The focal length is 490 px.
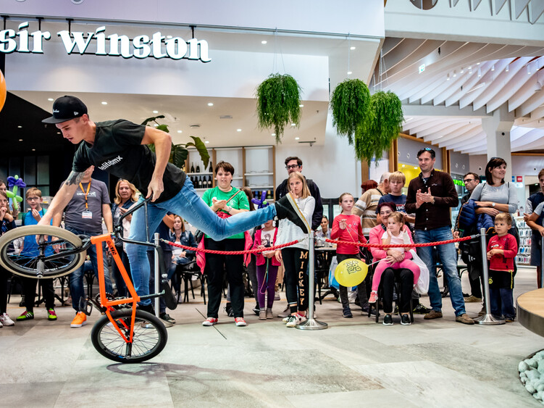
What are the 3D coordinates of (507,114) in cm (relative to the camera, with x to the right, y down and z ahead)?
(769, -291, 1623)

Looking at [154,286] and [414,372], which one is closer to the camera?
[414,372]

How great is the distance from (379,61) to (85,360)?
32.9 feet

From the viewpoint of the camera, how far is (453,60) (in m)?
11.0

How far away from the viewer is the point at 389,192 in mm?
5984

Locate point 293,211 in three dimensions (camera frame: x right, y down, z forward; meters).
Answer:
(0.15, 0.05, 3.39)

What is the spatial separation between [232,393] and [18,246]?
1771 mm

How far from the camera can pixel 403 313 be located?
4.24m

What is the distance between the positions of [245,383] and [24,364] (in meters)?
1.37

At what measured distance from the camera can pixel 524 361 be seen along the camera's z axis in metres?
2.70

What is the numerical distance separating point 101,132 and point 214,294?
79.2 inches

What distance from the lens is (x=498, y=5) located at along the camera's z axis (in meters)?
8.82

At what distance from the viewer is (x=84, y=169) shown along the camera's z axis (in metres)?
2.95

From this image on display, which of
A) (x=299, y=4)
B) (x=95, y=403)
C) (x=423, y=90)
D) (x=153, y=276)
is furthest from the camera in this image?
(x=423, y=90)

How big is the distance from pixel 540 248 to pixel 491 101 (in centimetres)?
1225

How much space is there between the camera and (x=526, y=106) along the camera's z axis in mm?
16012

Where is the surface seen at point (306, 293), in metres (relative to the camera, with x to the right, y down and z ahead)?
(0.30, 0.78, 4.31)

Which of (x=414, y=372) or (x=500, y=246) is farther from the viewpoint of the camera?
(x=500, y=246)

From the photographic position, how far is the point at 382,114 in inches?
323

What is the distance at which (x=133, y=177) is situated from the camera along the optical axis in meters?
2.87

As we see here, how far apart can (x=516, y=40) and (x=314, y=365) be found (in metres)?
8.78

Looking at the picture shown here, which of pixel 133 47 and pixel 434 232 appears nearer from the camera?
pixel 434 232

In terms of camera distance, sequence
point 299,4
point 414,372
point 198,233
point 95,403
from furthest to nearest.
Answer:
point 299,4 > point 198,233 > point 414,372 > point 95,403
